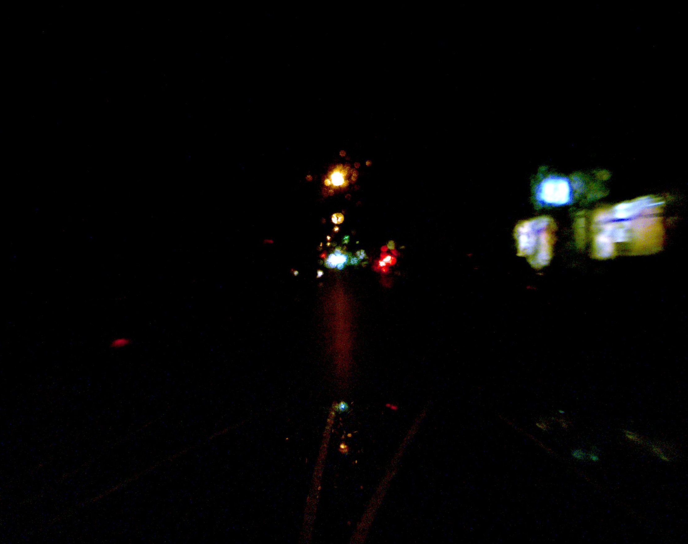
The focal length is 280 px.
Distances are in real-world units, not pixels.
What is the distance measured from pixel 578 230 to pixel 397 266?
1102cm

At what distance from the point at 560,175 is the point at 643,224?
3265 mm

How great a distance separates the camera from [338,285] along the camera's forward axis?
1712cm

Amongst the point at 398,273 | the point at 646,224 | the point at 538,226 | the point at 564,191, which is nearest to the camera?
the point at 646,224

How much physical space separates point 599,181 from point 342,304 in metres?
8.94

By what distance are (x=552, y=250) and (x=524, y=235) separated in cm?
183

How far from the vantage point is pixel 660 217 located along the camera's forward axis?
728cm

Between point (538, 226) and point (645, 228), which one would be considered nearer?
point (645, 228)

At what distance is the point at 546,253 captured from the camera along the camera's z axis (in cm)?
1209

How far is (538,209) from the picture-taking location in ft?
37.5

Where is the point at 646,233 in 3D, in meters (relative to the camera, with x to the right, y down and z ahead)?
(8.58, -1.08, 8.16)

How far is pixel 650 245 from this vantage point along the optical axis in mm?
8094

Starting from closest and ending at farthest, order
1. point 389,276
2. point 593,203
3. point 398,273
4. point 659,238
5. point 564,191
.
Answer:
point 659,238, point 593,203, point 564,191, point 398,273, point 389,276

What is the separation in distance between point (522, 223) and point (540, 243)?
4.75 ft

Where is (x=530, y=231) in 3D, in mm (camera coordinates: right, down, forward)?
(7916, -1709, 12044)

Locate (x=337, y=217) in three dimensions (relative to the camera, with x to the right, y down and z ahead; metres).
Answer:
(-1.03, -9.90, 50.86)

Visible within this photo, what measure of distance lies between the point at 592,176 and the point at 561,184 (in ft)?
2.92

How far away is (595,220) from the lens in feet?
29.2

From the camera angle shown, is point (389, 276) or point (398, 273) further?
point (389, 276)

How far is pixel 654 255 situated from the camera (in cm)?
780

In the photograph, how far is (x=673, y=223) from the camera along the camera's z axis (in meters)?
6.76

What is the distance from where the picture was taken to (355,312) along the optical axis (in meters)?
8.75
